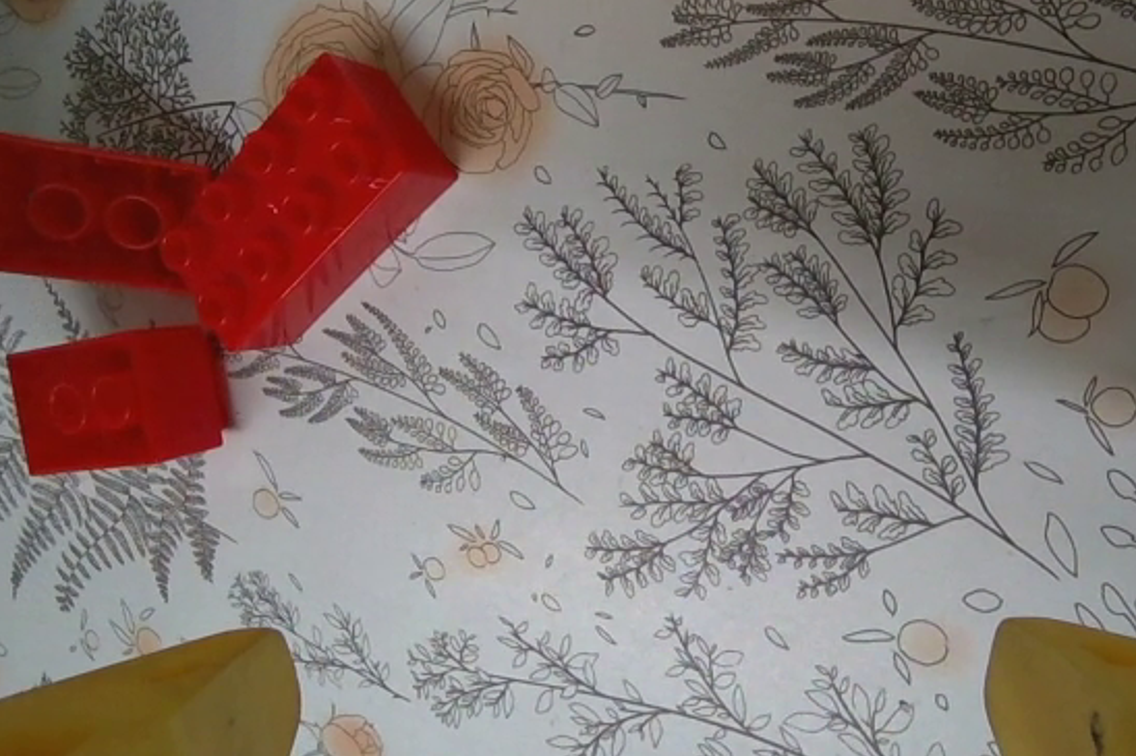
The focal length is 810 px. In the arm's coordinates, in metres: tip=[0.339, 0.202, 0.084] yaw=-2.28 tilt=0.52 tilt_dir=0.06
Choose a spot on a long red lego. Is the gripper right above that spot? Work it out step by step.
Long red lego: at (67, 210)
Spot straight below the gripper: (771, 508)
Offset right in the picture ≈ -0.162 m
Offset up in the picture ≈ 0.064 m
Picture right, in the arm's axes = (cos(yaw), sin(yaw)) = (cos(-2.28), sin(-2.28)) = (-0.651, -0.759)
Picture up, in the arm's axes = (-sin(yaw), cos(yaw)) = (0.759, -0.651)
Move = offset right * picture right + offset up * picture up = -0.162 * (-0.651, -0.759) + 0.064 * (0.759, -0.651) = (0.154, 0.081) m
Goal = tip + move = (0.339, 0.202) + (0.154, 0.081) = (0.493, 0.283) m
Distance to move = sqrt(0.154^2 + 0.081^2) = 0.174 m
Lined up (within 0.02 m)? 0.174 >= 0.02, so no
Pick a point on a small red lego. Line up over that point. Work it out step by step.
Small red lego: at (139, 396)
Spot straight below the gripper: (771, 508)
Offset right in the picture ≈ -0.147 m
Offset up in the picture ≈ 0.020 m
Picture right, in the arm's axes = (cos(yaw), sin(yaw)) = (cos(-2.28), sin(-2.28)) = (-0.651, -0.759)
Picture up, in the arm's axes = (-sin(yaw), cos(yaw)) = (0.759, -0.651)
Move = offset right * picture right + offset up * picture up = -0.147 * (-0.651, -0.759) + 0.020 * (0.759, -0.651) = (0.111, 0.099) m
Goal = tip + move = (0.339, 0.202) + (0.111, 0.099) = (0.450, 0.301) m
Distance to move = sqrt(0.111^2 + 0.099^2) = 0.149 m
Lined up already (within 0.02 m)? 0.149 >= 0.02, so no
